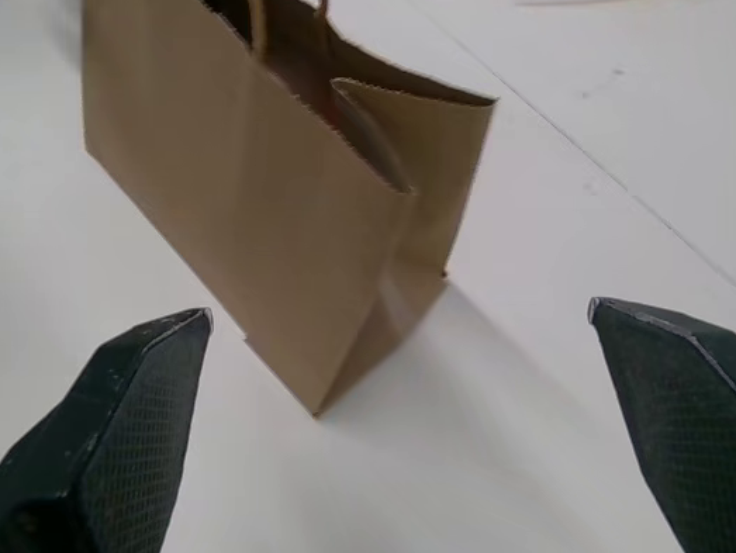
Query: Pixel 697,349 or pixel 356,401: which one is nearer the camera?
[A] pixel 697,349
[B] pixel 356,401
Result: [A]
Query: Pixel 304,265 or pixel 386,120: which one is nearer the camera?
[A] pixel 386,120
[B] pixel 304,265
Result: [A]
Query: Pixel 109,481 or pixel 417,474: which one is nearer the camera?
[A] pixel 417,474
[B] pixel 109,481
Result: [B]
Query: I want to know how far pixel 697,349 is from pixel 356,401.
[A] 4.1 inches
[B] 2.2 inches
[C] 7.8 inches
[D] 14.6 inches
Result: [C]
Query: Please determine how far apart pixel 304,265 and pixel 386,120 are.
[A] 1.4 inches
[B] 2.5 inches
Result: [B]
